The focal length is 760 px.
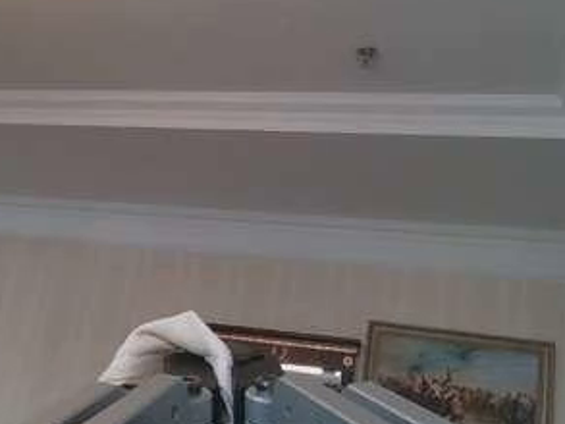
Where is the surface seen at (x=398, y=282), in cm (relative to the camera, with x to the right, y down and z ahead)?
(54.7, 34.1, 379.9)

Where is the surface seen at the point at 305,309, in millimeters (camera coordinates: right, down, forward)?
(102, 483, 3826)

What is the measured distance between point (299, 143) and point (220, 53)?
0.560m

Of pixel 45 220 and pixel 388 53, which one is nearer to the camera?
pixel 388 53

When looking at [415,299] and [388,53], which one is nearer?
[388,53]

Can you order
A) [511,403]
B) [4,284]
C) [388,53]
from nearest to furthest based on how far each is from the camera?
[388,53], [511,403], [4,284]

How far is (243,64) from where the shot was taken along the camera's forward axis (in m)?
2.882

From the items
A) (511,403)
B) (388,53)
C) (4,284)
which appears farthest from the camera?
(4,284)

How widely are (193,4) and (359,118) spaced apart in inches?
32.71

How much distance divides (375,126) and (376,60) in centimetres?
31.7

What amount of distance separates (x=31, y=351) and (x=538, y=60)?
2.877 meters

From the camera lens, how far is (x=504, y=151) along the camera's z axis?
303.0 centimetres

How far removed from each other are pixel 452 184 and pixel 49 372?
7.405 ft

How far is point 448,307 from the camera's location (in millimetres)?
3711

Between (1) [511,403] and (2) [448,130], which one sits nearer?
(2) [448,130]

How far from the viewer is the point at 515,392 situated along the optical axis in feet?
11.526

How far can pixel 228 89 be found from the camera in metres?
3.072

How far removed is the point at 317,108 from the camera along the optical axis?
305.7cm

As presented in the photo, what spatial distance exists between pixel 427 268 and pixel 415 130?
103.7 cm

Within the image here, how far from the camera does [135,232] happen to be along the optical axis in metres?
4.151

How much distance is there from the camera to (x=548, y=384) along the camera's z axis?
350.2cm

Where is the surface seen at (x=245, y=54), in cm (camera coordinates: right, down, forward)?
(-14.2, -58.8, 282.0)

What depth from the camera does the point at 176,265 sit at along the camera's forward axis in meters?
4.032
